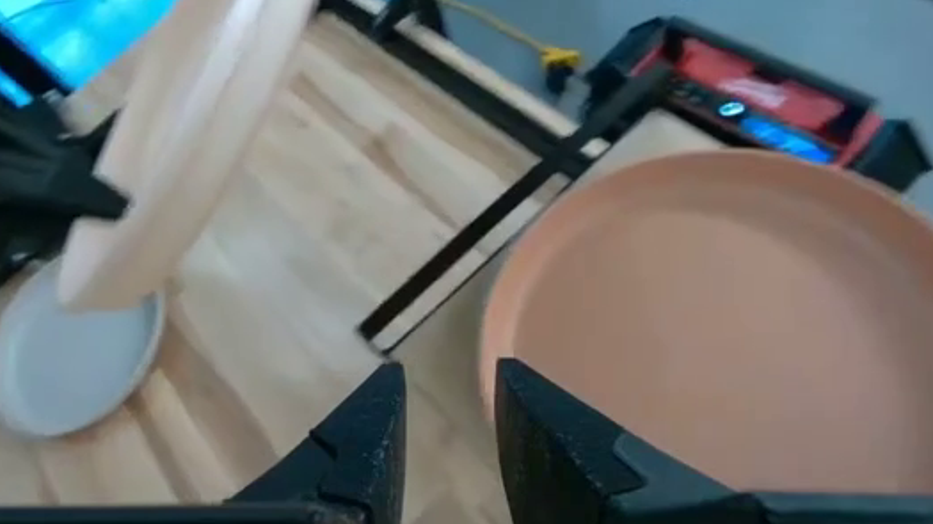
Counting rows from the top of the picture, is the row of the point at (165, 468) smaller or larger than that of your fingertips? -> Larger.
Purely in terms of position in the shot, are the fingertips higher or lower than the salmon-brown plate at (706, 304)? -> Lower.
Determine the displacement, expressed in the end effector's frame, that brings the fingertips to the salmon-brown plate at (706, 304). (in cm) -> Right by 13.2 cm, then down by 4.4 cm, then forward by 15.0 cm.
